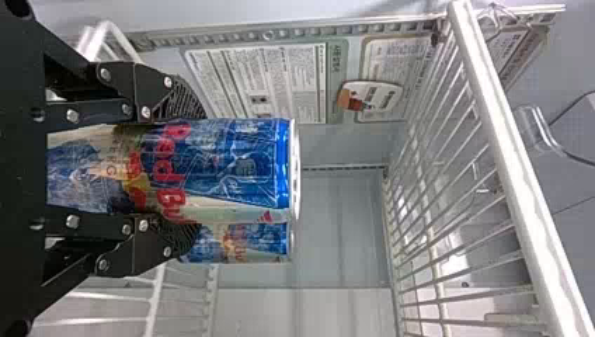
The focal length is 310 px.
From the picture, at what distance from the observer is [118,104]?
12.6 cm

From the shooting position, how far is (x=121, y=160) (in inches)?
5.69

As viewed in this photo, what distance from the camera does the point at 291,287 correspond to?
47.1 centimetres

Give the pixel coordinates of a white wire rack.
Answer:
(511, 148)

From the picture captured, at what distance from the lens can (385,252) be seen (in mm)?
489

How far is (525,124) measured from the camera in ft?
0.639

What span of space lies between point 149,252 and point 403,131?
1.095ft

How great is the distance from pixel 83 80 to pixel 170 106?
45 mm

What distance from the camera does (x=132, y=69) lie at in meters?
0.133

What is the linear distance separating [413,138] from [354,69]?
0.107 m

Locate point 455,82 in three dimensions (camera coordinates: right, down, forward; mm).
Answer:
(118, -66, 234)

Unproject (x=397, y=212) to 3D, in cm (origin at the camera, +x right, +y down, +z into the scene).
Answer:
(13.7, 6.5, 43.6)

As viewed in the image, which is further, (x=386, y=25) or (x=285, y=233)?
(x=285, y=233)

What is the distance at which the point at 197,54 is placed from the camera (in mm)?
298

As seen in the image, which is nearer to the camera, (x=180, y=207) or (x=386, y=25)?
(x=180, y=207)

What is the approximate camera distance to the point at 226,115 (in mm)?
389

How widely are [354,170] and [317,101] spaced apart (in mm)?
194
